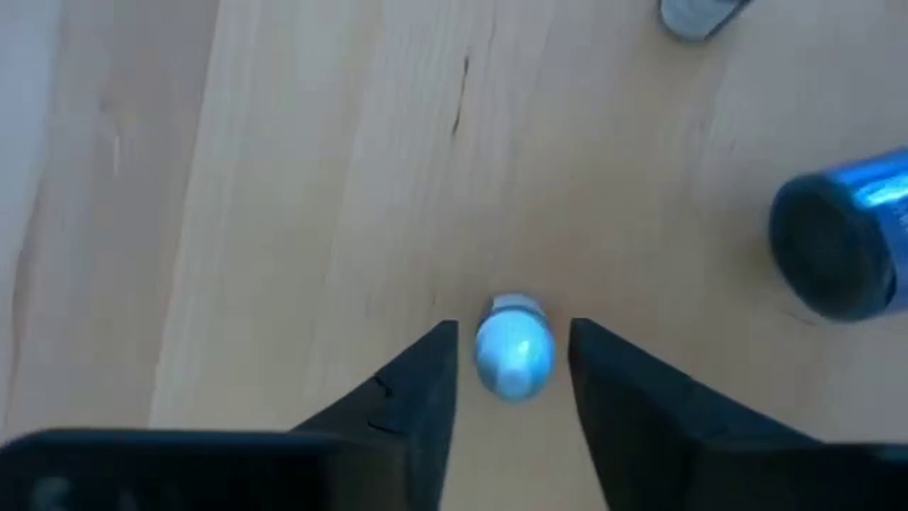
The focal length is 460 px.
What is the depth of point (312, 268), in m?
0.134
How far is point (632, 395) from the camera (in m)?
0.071
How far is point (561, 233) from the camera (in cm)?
12.6
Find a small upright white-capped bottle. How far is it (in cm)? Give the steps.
Location: (512, 348)
Edge pixels: (475, 347), (555, 347)
Apparent span = 555 − 475 = 80 px
True span ≈ 1.7 cm
Depth = focal length × true span ÷ apparent span = 460 × 1.7 ÷ 80 = 9.8 cm
